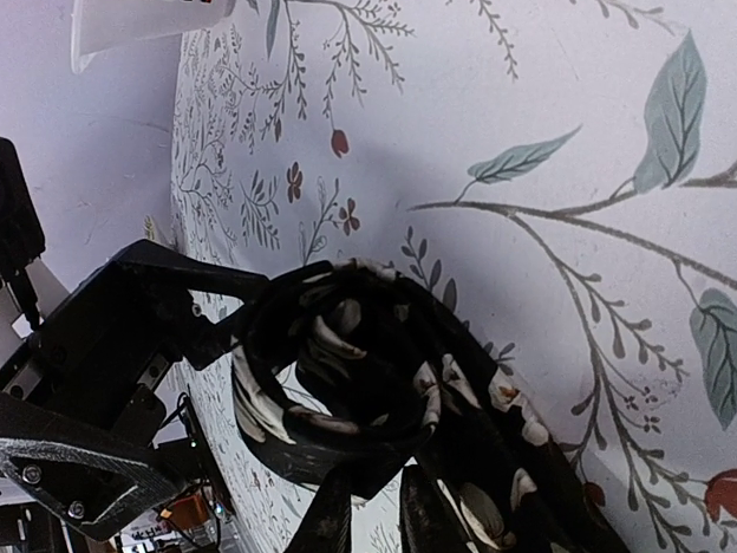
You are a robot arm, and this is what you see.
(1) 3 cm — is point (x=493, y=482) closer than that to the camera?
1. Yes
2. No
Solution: 2.
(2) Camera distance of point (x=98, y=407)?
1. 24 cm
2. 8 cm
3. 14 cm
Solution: 3.
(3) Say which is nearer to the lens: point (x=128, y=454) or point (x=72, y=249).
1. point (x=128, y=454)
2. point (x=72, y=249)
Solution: 1.
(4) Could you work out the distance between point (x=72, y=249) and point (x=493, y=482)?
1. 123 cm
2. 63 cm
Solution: 2.
